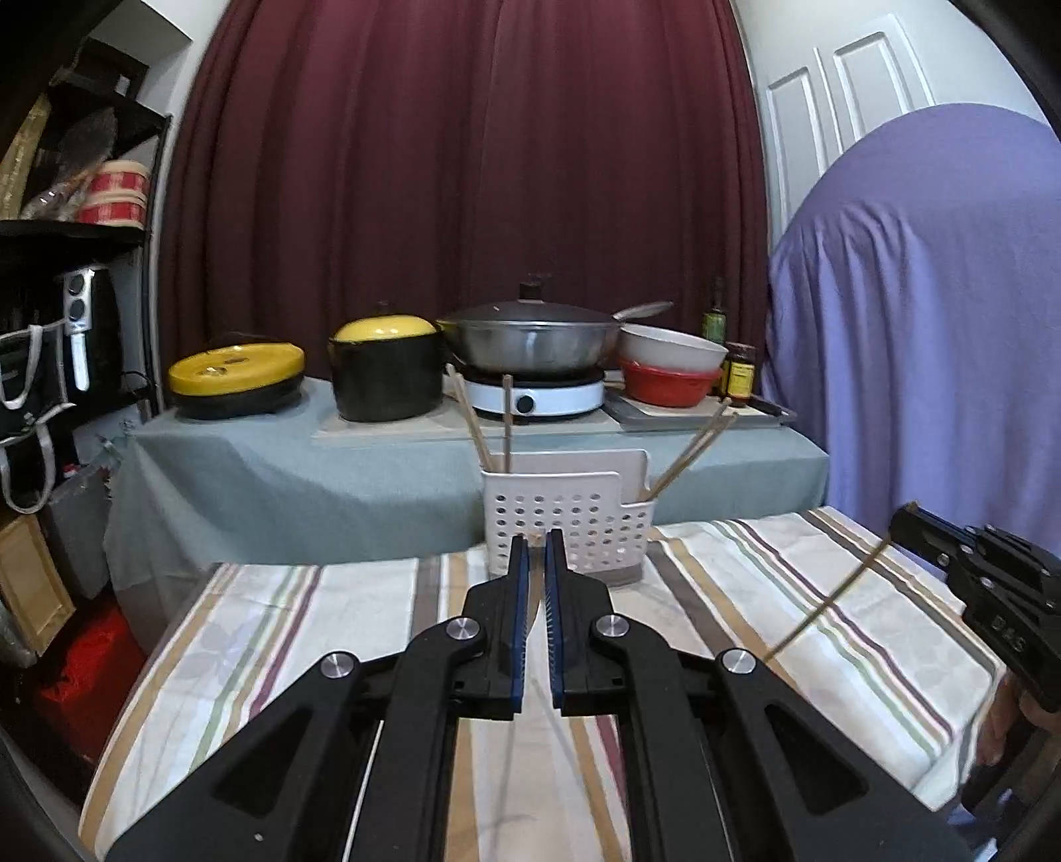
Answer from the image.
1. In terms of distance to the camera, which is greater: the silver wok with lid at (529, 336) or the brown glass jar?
the brown glass jar
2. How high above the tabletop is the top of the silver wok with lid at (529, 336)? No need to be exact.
~316 mm
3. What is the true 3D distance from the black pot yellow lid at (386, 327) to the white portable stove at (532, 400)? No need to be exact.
~273 mm
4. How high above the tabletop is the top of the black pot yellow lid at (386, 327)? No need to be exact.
~289 mm
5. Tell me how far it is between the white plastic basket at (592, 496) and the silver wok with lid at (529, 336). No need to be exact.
~273 mm
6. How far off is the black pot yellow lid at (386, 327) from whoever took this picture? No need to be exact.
~620 mm
